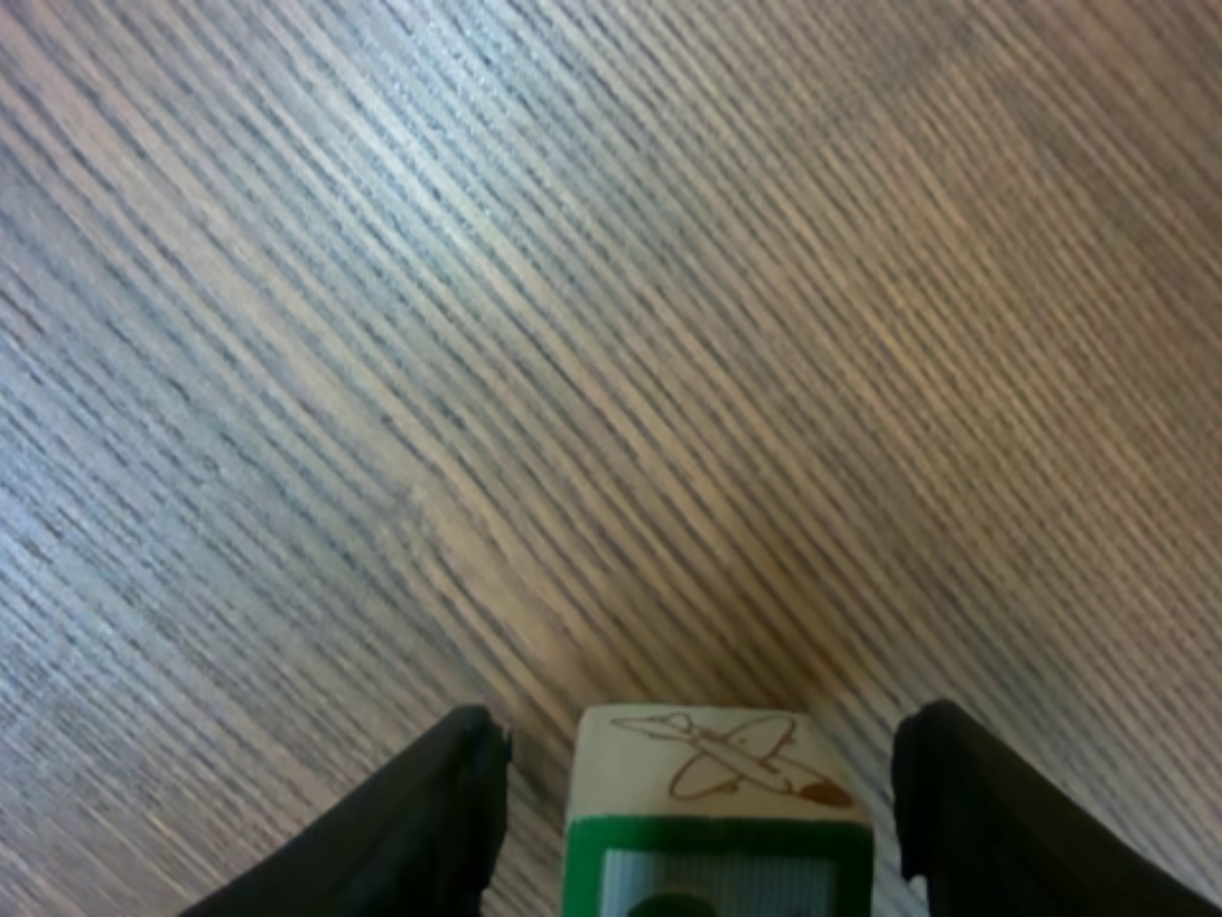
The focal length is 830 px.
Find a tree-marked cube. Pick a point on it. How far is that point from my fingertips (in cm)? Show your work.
Where the fingertips would meet: pixel (704, 753), depth ~ 9.5 cm
Tree-marked cube: pixel (719, 824), depth ~ 7.7 cm
Forward = object depth - fingertip depth = 7.7 - 9.5 = -1.8 cm
Right of the fingertips ~ 0.2 cm
Down from the fingertips ~ 0.0 cm
Total distance = sqrt(forward**2 + right**2 + down**2) = sqrt((-1.8)**2 + 0.2**2 + 0.0**2) = 1.8 cm
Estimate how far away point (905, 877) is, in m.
0.104
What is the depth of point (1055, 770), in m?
0.114
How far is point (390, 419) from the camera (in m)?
0.103
